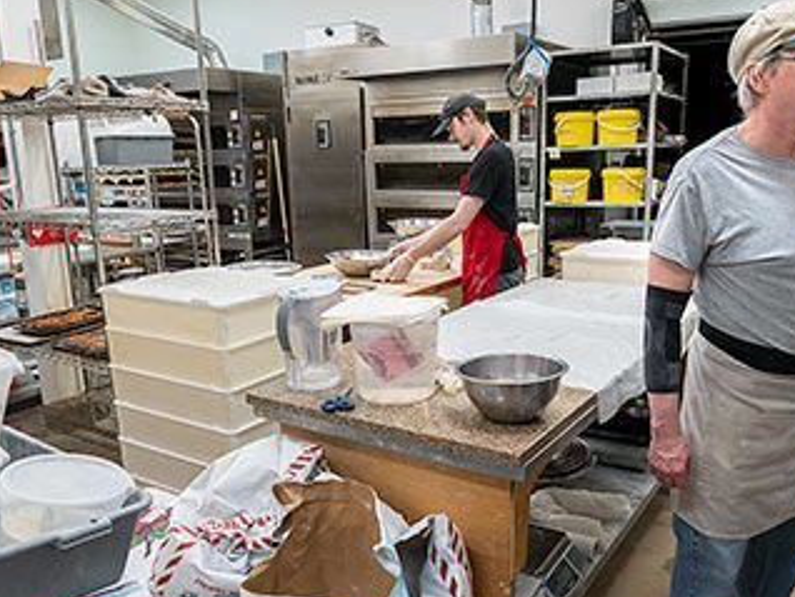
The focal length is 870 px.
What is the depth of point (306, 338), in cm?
189.0
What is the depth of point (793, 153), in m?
1.714
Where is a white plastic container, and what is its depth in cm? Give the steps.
Position in the image: (196, 305)
Edge pixels: (103, 308), (276, 303)
Size in pixels = √((276 − 103)² + (308 − 303)²) = 173 px
Actual size ≈ 49.5 cm
Distance from the camera = focal length × actual size ÷ size in pixels = 870 × 49.5 ÷ 173 = 248.9 cm
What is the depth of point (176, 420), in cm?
260.3
